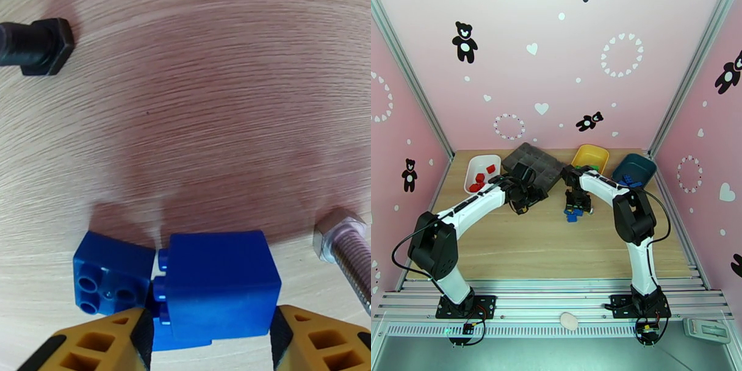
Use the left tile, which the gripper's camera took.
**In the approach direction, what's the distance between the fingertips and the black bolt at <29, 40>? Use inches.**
0.2

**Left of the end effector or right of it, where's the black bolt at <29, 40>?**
left

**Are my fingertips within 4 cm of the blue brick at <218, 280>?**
yes

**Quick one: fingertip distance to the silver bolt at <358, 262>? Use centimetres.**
6.0

